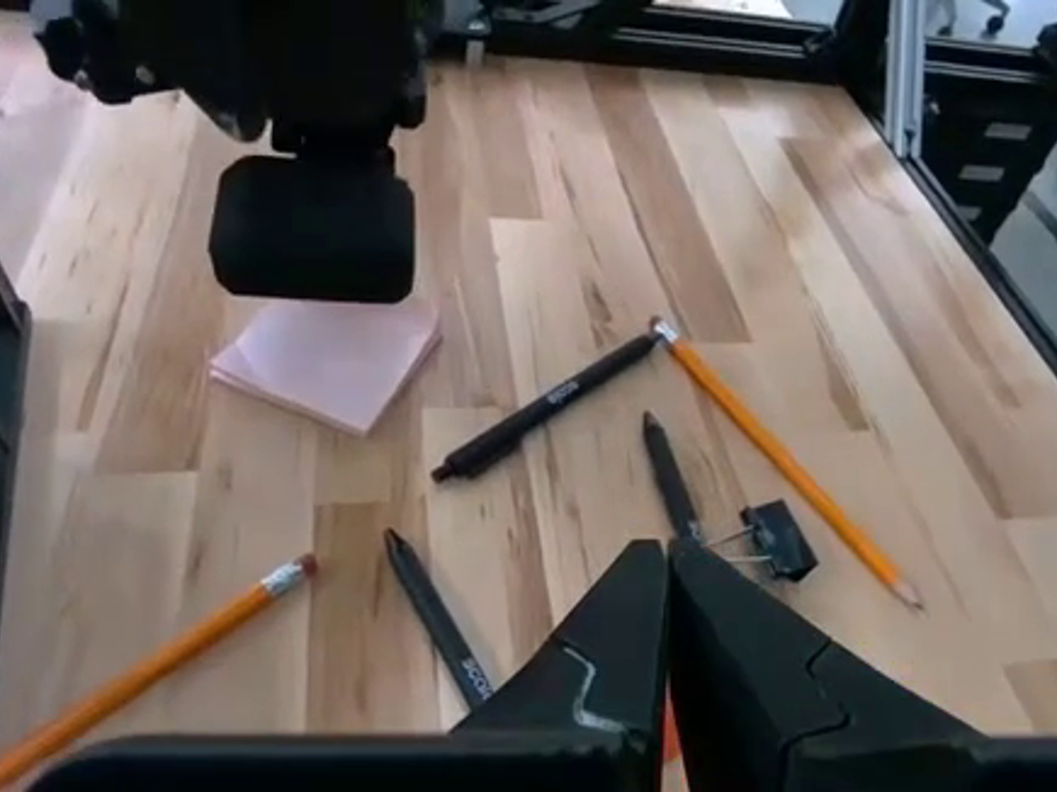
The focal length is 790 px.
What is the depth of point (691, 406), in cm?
38.4
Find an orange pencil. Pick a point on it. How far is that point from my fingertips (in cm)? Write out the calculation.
Where the fingertips would meet: at (680, 582), depth ~ 11.0 cm
Orange pencil: at (703, 375), depth ~ 39.3 cm
Forward = object depth - fingertip depth = 39.3 - 11.0 = 28.3 cm
Right of the fingertips ~ 3.7 cm
Down from the fingertips ~ -5.4 cm
Straight-line distance = sqrt(forward**2 + right**2 + down**2) = sqrt(28.3**2 + 3.7**2 + (-5.4)**2) = 29.0 cm
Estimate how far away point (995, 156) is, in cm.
73.8
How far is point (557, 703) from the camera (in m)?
0.062
